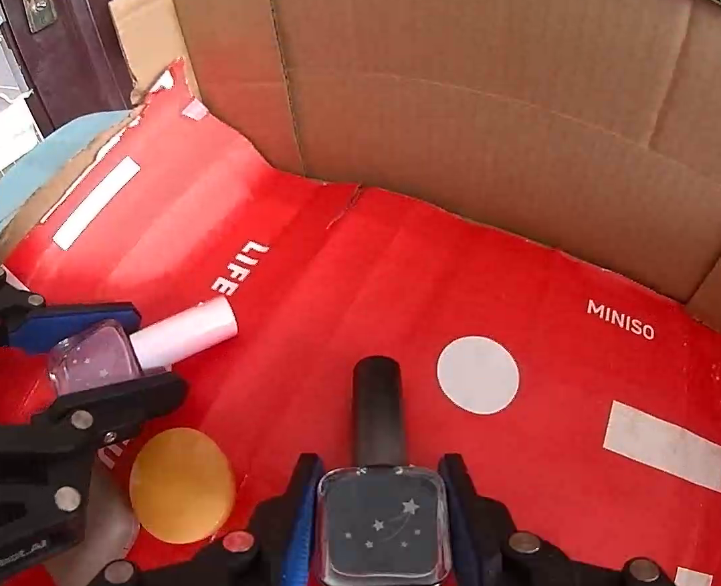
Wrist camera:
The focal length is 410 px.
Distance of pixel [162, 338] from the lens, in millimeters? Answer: 144 millimeters.
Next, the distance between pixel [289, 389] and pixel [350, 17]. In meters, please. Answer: 0.152 meters.
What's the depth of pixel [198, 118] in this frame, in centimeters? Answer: 21.3 centimeters.
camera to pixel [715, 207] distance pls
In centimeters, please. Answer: 11.4 centimeters.
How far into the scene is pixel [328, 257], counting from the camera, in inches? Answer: 7.1 inches.
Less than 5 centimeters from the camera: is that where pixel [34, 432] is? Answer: No.
